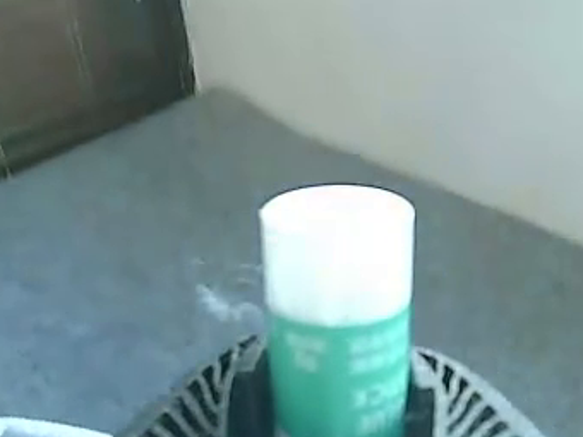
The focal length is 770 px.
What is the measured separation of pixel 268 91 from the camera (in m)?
0.730

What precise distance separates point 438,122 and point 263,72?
0.208 meters

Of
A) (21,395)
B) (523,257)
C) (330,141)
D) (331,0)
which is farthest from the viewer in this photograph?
(330,141)

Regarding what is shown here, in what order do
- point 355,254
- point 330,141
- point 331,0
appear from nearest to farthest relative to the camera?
1. point 355,254
2. point 331,0
3. point 330,141

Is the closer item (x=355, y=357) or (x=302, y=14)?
(x=355, y=357)

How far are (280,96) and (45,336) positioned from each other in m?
0.318

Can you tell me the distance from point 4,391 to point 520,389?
0.293 m

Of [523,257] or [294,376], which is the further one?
[523,257]

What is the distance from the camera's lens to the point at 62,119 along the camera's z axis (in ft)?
2.351

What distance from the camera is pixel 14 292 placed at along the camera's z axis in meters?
0.547

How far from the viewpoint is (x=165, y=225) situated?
59.9 centimetres

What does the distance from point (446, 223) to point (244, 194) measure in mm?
166

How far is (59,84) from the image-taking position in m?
0.703

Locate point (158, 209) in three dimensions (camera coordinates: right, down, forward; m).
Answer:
(-0.102, -0.007, 0.617)

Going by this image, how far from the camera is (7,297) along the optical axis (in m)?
0.542

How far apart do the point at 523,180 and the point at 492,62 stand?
0.089 metres

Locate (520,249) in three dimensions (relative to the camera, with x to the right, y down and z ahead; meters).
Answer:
(0.159, 0.022, 0.524)

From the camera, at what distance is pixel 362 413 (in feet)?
0.374

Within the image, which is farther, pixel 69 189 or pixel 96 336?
pixel 69 189

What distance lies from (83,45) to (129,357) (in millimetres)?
334

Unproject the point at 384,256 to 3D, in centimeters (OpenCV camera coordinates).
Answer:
(1.3, 0.5, 10.8)

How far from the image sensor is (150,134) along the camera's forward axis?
2.395 feet

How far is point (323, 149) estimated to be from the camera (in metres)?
0.671
